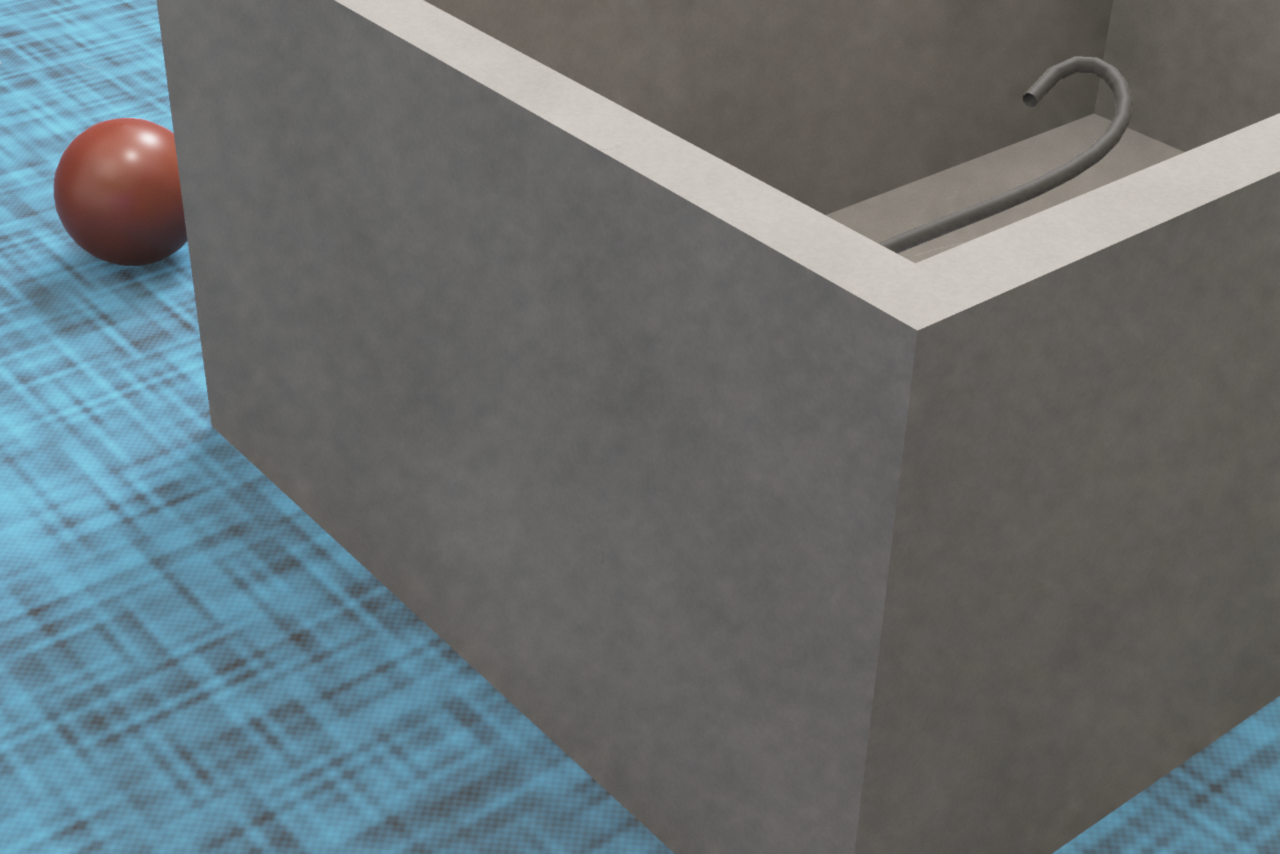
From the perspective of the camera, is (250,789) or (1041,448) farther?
(250,789)

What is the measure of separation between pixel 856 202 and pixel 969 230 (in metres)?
0.032

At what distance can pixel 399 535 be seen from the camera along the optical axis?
353mm

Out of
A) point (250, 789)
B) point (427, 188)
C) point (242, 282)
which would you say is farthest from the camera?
point (242, 282)

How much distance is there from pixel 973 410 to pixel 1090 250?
2.5 centimetres

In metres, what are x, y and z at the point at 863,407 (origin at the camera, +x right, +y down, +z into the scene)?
(0.028, -0.002, 0.230)

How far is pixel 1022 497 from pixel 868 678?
1.27 inches

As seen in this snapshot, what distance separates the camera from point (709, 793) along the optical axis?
29.3cm

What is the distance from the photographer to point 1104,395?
252 millimetres

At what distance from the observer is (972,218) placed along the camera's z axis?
0.397m

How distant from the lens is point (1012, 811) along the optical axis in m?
0.293

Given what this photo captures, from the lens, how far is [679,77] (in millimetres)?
439

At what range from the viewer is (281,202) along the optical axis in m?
0.344

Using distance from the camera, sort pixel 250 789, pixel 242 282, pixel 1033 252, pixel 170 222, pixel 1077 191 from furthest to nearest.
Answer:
pixel 1077 191, pixel 170 222, pixel 242 282, pixel 250 789, pixel 1033 252

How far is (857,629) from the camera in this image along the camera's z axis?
24.7cm

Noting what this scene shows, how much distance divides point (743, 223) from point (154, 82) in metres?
0.375

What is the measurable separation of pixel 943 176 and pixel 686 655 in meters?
0.268

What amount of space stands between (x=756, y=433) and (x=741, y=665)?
0.135ft

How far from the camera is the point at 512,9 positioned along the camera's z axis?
39.8 cm

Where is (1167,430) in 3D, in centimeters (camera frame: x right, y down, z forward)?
(7.7, 0.1, 26.9)

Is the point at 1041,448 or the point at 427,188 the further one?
the point at 427,188

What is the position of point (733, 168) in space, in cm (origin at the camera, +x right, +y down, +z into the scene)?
(1.3, -3.5, 25.3)
